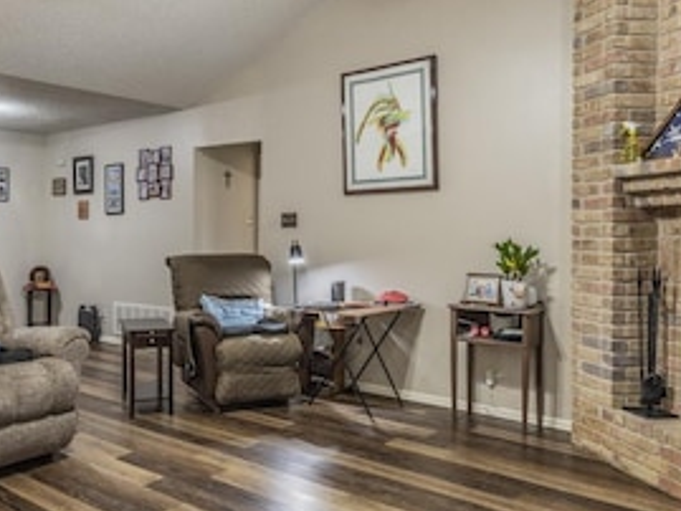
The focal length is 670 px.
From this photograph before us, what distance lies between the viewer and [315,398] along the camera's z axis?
4655mm

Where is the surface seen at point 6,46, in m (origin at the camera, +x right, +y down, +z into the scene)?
(-2.28, -1.42, 4.16)

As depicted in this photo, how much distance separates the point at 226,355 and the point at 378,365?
1195 mm

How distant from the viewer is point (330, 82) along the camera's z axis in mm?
4978

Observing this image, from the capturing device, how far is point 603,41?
12.0 feet

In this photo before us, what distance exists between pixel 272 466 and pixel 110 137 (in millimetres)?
4423

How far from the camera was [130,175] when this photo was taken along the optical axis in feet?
20.9

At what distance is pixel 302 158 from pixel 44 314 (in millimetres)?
3816

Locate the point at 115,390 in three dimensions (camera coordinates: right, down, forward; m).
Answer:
(-1.62, 0.95, 4.59)

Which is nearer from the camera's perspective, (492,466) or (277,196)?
(492,466)

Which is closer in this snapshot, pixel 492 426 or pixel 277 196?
pixel 492 426

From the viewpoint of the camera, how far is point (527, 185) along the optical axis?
4.18 m

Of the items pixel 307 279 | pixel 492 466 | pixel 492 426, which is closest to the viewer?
pixel 492 466

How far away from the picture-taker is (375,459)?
138 inches

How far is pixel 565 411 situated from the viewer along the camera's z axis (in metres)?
4.15

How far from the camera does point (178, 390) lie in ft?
15.3

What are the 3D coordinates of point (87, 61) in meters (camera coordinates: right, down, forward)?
(-1.91, -1.45, 4.68)

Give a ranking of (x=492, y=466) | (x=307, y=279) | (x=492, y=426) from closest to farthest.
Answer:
(x=492, y=466) → (x=492, y=426) → (x=307, y=279)

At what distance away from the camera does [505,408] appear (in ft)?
14.3

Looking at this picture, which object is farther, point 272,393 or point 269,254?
point 269,254

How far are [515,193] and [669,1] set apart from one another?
4.07 ft

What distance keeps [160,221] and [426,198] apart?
275cm

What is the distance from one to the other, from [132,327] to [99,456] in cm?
101
